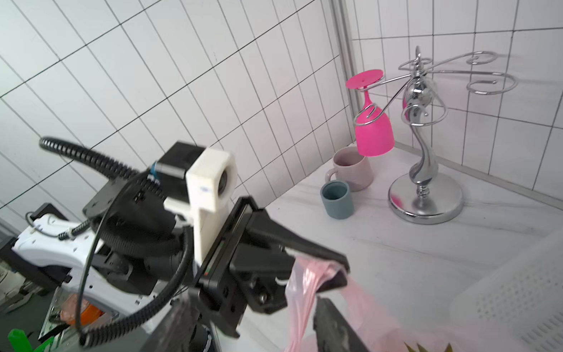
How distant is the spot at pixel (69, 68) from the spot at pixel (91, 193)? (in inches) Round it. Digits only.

11

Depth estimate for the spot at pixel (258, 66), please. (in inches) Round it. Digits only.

26

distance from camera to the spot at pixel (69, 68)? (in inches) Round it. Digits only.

17

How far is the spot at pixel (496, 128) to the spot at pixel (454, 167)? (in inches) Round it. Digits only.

5

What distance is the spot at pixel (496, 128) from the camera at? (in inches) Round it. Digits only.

23

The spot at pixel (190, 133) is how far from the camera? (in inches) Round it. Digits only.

25

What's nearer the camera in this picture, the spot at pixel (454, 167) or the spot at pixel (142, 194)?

spot at pixel (142, 194)

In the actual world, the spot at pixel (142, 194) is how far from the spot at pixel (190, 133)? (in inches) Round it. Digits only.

18

